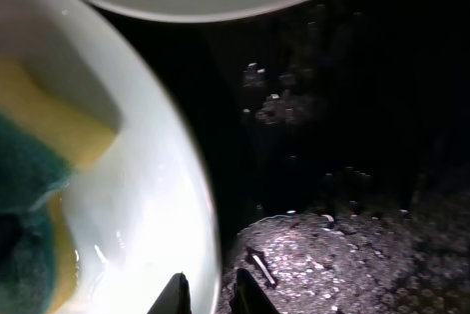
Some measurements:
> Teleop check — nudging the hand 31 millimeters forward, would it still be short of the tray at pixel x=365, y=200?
no
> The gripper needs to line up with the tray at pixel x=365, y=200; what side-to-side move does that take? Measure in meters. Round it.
That's 0.05 meters to the right.
